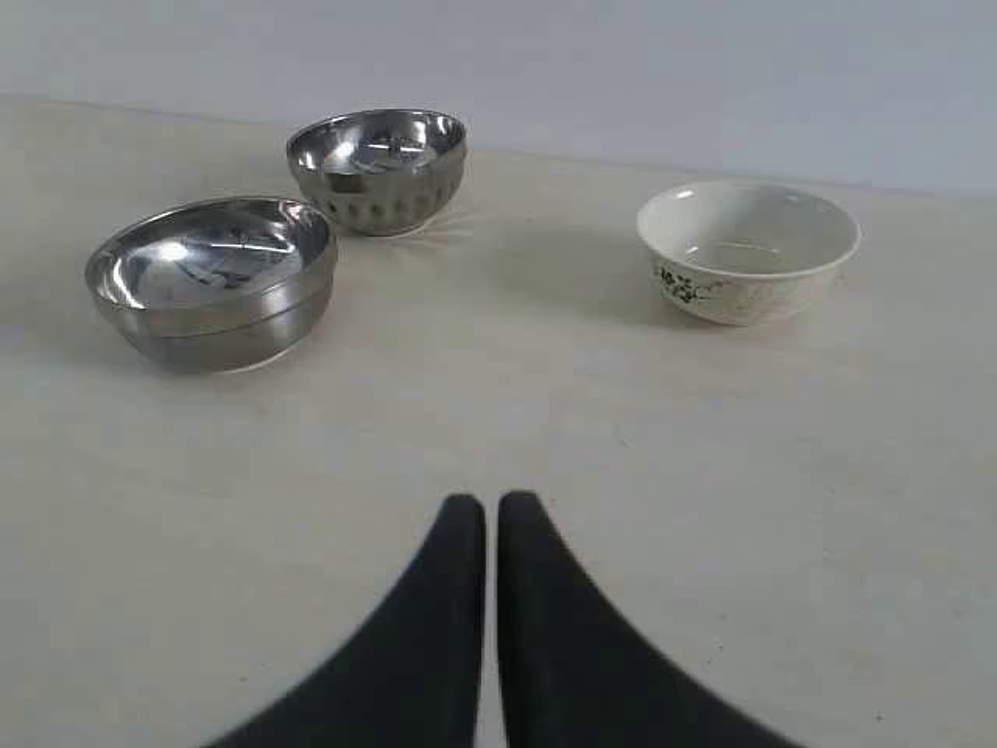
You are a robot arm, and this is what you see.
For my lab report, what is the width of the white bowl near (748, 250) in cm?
10.9
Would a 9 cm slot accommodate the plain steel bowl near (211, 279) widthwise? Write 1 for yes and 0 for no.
0
